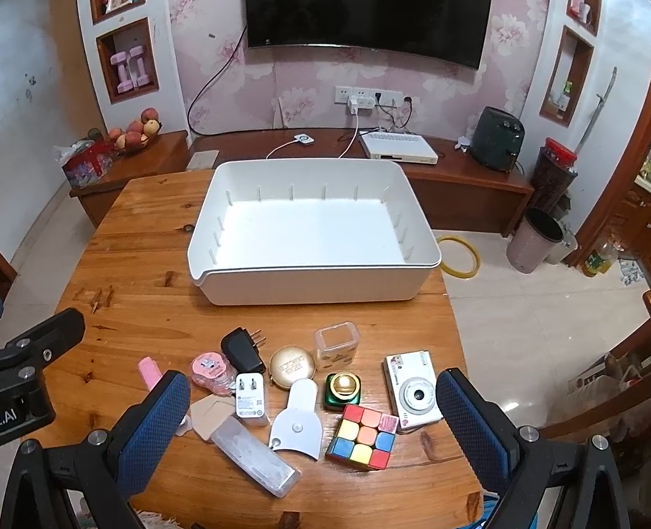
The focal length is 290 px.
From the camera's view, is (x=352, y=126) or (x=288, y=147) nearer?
(x=288, y=147)

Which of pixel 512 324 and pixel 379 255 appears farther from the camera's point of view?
pixel 512 324

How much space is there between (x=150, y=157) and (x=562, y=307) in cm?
211.0

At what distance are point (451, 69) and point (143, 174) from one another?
145.1cm

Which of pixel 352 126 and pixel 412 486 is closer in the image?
pixel 412 486

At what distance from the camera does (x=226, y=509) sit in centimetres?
21.4

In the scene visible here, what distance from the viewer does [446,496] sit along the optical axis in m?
0.229

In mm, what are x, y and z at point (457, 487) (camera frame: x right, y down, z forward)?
(153, 245, 235)

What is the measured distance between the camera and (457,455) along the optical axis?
0.261 m

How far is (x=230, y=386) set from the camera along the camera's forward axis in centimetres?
27.0

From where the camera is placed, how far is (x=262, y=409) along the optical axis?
0.246 metres

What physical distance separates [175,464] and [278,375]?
164mm

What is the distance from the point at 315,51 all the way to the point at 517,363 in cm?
160.3

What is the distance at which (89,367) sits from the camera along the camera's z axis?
294 millimetres

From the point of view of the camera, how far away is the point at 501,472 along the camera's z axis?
0.056 m

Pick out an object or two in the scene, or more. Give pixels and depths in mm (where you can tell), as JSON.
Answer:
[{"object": "pink correction tape dispenser", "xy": [212, 371], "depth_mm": 287}, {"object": "green bell-topped ornament", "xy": [343, 390], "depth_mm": 274}, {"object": "frosted clear case", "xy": [257, 452]}, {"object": "white storage bin", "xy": [314, 278], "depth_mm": 335}, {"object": "round gold compact", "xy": [292, 366], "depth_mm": 313}, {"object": "clear small container", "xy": [336, 343]}]

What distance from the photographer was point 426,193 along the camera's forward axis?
126.4 centimetres

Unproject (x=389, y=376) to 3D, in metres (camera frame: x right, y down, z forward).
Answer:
(0.074, 0.125, 0.310)
